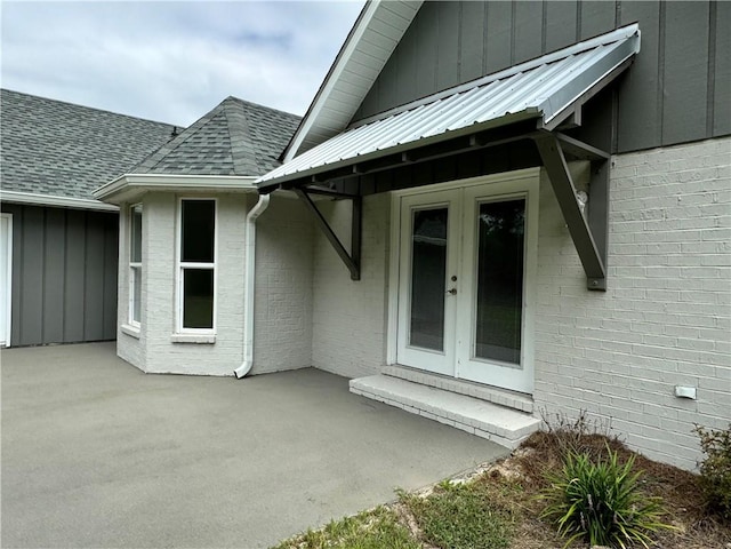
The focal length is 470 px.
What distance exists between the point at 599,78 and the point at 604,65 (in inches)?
6.1

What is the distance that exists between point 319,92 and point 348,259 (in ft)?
7.32

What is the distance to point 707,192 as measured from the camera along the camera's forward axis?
3.38 meters

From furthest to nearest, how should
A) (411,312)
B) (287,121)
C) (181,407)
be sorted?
(287,121) → (411,312) → (181,407)

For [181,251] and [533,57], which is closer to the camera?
[533,57]

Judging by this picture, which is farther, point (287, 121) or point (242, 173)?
point (287, 121)

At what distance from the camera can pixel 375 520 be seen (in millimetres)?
2789

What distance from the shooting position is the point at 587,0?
4.16 metres

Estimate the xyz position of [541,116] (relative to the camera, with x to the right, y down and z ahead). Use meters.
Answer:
(1.12, -1.00, 2.94)

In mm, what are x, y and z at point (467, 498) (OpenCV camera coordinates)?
(672, 1467, 3059)

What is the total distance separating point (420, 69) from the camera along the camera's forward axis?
5609 mm

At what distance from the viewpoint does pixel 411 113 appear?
5.23 m

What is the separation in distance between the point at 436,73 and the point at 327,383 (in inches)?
160

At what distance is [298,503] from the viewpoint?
2.99 metres

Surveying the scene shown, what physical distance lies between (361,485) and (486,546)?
0.99 meters

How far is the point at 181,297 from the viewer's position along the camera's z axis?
655 centimetres

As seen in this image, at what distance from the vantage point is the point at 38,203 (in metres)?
8.06

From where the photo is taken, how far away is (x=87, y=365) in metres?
6.93

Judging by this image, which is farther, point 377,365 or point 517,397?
point 377,365

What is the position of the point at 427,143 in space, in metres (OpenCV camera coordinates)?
(0.48, -1.01, 3.60)

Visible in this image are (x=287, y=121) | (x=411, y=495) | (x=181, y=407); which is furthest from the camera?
(x=287, y=121)

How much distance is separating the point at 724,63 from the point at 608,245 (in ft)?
4.83

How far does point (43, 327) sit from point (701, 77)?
399 inches
